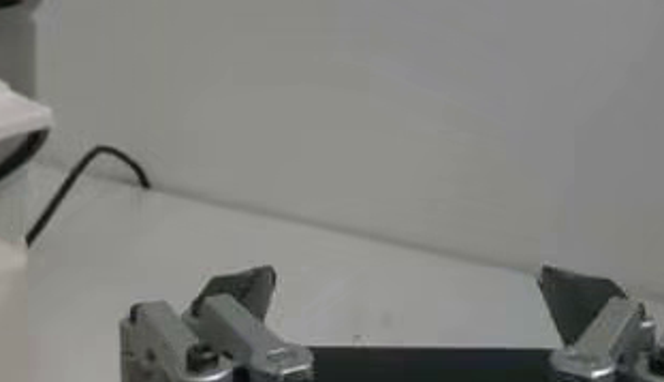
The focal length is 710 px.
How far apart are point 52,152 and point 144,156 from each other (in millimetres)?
106

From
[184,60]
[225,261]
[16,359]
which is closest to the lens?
[16,359]

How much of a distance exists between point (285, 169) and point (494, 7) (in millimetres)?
238

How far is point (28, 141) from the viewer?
1.140ft

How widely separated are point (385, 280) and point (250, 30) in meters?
0.244

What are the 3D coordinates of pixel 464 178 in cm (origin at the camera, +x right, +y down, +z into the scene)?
(11.4, -1.2, 60.1)

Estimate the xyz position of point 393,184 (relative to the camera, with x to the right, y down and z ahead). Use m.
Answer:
(0.055, -0.006, 0.624)

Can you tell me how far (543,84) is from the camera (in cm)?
55.1

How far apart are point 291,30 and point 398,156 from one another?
0.143 metres

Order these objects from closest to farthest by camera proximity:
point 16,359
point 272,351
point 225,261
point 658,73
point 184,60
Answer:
point 272,351 < point 16,359 < point 658,73 < point 225,261 < point 184,60

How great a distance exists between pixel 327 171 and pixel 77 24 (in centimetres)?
27.7

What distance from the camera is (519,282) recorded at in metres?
0.591

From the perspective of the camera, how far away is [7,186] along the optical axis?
12.93 inches

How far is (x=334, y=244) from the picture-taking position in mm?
627

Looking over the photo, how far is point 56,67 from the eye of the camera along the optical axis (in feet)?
2.285

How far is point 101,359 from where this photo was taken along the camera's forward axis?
0.450 m

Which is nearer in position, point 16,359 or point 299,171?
point 16,359

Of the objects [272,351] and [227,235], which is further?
[227,235]

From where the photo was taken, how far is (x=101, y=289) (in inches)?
20.74

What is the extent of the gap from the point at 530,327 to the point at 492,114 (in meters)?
0.171

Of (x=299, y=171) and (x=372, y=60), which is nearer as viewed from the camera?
(x=372, y=60)

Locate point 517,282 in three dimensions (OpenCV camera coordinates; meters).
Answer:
(0.155, 0.076, 0.590)

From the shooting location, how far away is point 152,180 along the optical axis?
70.2cm
